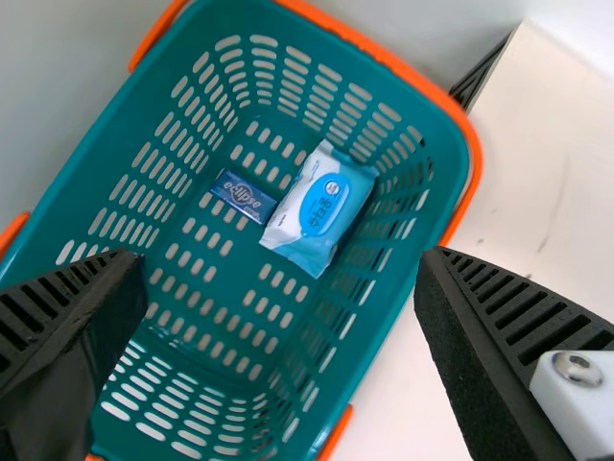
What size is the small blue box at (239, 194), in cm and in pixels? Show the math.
Actual size ≈ 7.6 cm
Edge pixels: (217, 179), (270, 214)
Size in pixels = √((270 − 217)² + (214 − 179)²) = 64 px
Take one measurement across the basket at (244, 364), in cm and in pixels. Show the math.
Actual size ≈ 25.5 cm
Edge pixels: (72, 155), (386, 332)
Size in pixels = √((386 − 72)² + (332 − 155)²) = 360 px
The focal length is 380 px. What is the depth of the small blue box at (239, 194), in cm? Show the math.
Depth = focal length × actual size ÷ size in pixels = 380 × 7.6 ÷ 64 = 45.1 cm
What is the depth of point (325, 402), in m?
0.28
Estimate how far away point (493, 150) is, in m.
0.36
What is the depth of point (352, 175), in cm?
43.9
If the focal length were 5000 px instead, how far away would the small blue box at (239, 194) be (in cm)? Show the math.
Depth = focal length × actual size ÷ size in pixels = 5000 × 7.6 ÷ 64 = 593.8 cm
